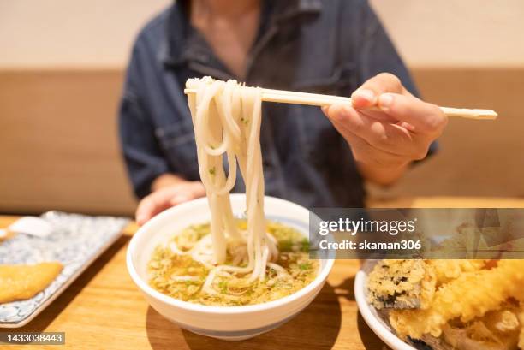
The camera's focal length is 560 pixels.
1. Between the bowl of udon at (226,290) and the white ceramic bowl at (219,314), how far is it?
0.054 m.
2. Answer this for the image: point (268,282) closer to the camera than the white ceramic bowl at (219,314)?
No.
3. Please report the distance between the lens and the bowl of udon at (226,290).
0.421 m.
